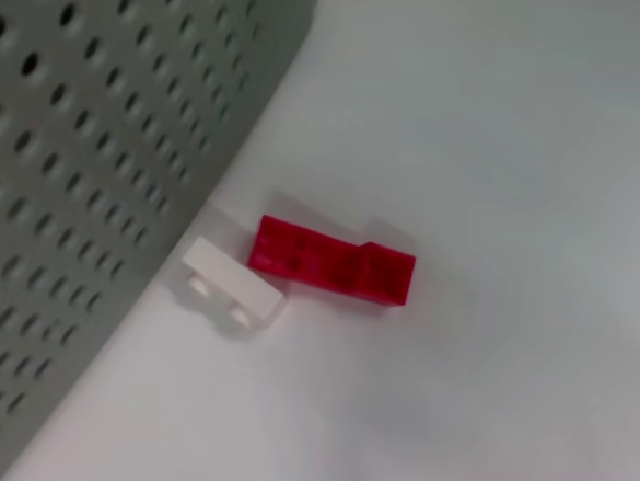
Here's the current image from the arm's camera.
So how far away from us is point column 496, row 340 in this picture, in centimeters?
About 19.8 centimeters

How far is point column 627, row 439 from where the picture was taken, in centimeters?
About 19.0 centimeters

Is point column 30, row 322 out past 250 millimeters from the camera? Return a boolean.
False

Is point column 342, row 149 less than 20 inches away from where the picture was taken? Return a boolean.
True

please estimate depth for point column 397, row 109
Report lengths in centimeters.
About 21.7 centimeters

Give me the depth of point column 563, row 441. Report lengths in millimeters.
About 190 millimeters

